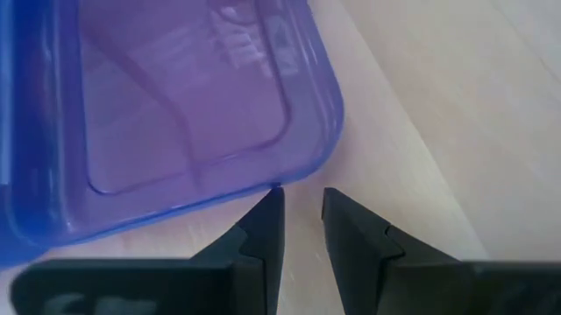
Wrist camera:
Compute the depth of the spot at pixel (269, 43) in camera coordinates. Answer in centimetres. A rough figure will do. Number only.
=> 13
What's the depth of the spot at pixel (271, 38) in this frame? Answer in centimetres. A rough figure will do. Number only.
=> 13
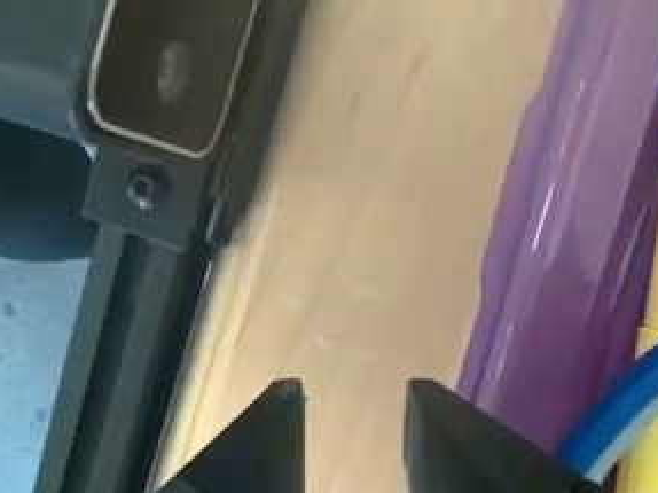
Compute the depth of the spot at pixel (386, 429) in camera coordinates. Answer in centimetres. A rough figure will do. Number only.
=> 14
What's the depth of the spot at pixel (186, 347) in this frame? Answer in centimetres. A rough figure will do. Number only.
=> 14
